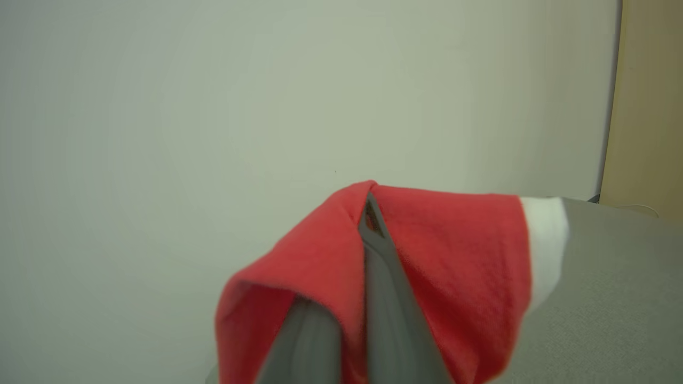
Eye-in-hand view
<question>Find the depth of the surface at [93, 125].
(1) 35cm
(2) 59cm</question>
<answer>(1) 35cm</answer>
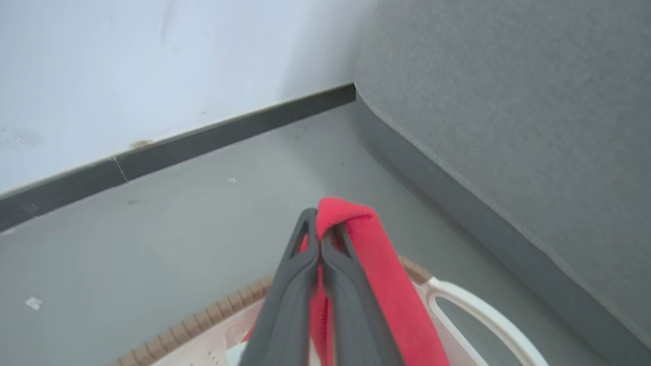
<question>Find the depth of the surface at [174, 306].
(1) 18cm
(2) 29cm
(3) 11cm</question>
<answer>(2) 29cm</answer>
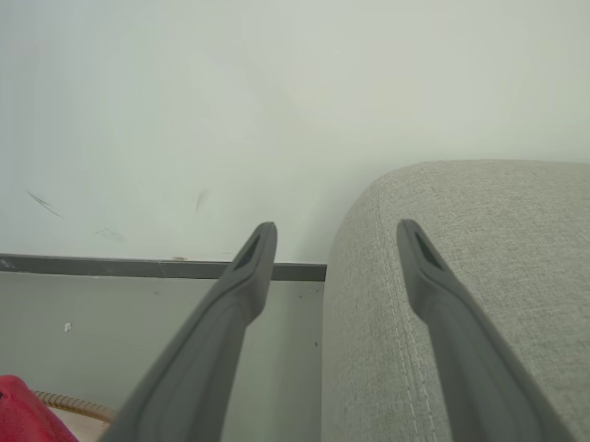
<question>Find the depth of the surface at [521, 293].
(1) 29cm
(2) 15cm</question>
<answer>(2) 15cm</answer>
